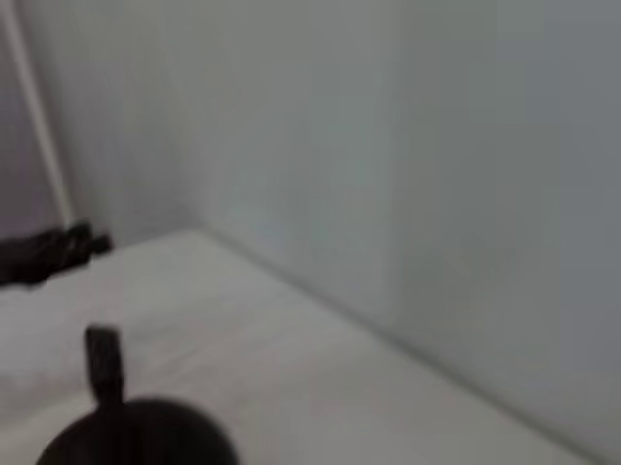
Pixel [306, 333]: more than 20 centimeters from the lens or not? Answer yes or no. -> yes
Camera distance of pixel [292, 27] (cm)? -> about 55 centimeters
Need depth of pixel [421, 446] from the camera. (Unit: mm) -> about 432 millimeters
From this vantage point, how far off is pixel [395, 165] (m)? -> about 0.51 meters
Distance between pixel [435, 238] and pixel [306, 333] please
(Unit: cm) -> about 17 centimeters
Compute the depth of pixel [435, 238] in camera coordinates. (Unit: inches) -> about 20 inches
